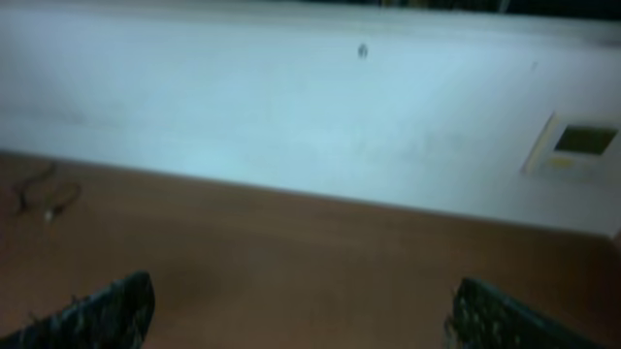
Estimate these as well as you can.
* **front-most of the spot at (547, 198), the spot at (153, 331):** the spot at (153, 331)
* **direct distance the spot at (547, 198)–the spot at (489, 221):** 12.3cm
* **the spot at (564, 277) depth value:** 57.2cm
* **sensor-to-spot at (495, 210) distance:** 69.7cm
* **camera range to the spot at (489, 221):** 68.2cm
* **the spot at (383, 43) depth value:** 53.0cm
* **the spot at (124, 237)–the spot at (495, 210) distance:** 78.3cm
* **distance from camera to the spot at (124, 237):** 61.4cm
